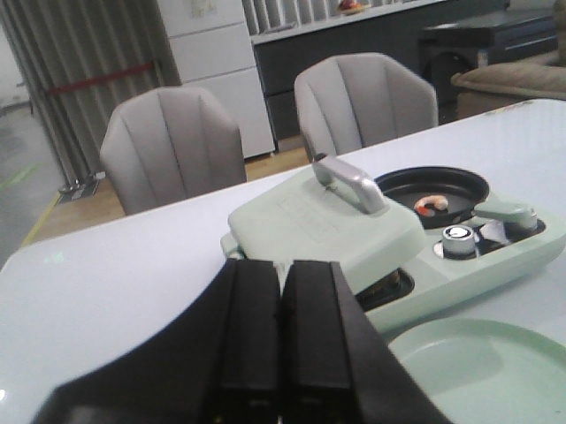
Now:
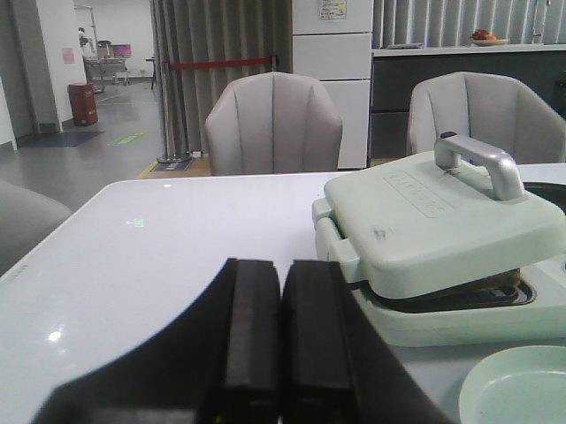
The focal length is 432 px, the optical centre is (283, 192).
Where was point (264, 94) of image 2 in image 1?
[154, 113]
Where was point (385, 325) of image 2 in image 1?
hidden
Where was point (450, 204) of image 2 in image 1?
[333, 224]
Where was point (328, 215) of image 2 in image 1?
[236, 249]
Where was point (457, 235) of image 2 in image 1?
[341, 256]
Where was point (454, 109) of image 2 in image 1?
[334, 92]
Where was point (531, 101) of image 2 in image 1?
[398, 72]
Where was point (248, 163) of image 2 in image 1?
[155, 183]
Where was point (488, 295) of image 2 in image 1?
[380, 293]
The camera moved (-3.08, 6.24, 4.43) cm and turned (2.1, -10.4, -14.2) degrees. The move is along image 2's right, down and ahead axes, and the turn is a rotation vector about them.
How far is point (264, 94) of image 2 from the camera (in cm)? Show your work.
Same point in image 1: (154, 113)
Lens distortion: small
Corrected for the turn = (154, 113) rotated by (-2.1, 10.4, 14.2) degrees = (256, 113)
Shift in y = 113 − 94 = 19 px
Pixels from centre = 113 − 192 = -79 px
Depth = (focal length × move down − pixels from centre × move ahead) / shift = (432 × 6.24 − (-79) × 4.43) / 19 = (2695.68 − (-349.97)) / 19 = 3045.65 / 19 = 160.3 cm
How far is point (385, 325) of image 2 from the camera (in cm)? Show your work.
Same point in image 1: hidden, so can't triangulate
Depth by eye ≈ 35.7 cm
